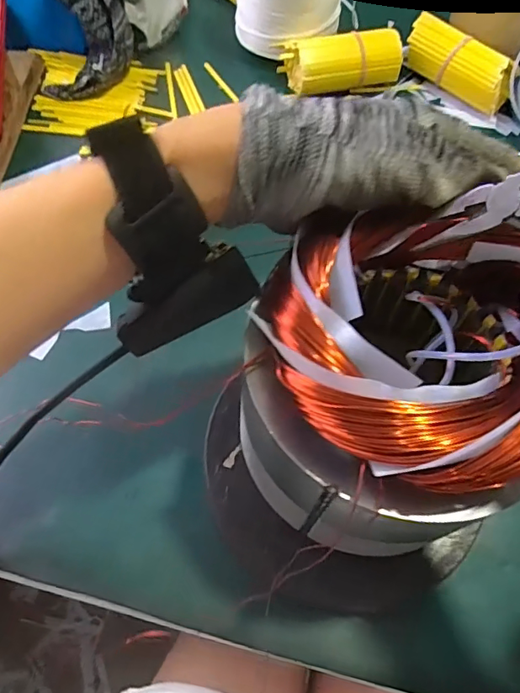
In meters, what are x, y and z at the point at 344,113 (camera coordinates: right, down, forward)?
(0.033, -0.092, 0.198)

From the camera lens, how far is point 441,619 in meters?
0.32

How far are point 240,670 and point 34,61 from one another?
67.6 centimetres

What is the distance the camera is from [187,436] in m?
0.37

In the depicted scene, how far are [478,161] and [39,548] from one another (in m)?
0.35

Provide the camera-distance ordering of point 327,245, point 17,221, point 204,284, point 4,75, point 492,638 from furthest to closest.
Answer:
point 4,75 > point 492,638 > point 204,284 > point 327,245 > point 17,221

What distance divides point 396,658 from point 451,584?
5.8cm

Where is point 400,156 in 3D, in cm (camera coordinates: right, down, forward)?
(5.4, -7.4, 19.3)

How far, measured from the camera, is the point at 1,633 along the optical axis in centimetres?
91.5

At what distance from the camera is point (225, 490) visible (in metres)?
0.34

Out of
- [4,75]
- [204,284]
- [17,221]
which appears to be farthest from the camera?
[4,75]

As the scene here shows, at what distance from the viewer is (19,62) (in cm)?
53.4

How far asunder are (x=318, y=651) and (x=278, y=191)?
284 millimetres

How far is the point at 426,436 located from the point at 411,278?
0.362 feet

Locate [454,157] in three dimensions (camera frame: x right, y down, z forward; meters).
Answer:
(0.077, -0.075, 0.199)

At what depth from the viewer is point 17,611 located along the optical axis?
0.93m

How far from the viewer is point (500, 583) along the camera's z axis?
331mm

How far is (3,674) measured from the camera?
2.922ft

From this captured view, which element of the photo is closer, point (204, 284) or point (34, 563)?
point (204, 284)

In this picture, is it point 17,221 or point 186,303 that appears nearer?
point 17,221

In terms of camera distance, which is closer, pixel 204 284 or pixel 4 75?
pixel 204 284

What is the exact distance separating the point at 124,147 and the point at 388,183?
10.3 centimetres

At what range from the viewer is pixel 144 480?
0.36 meters
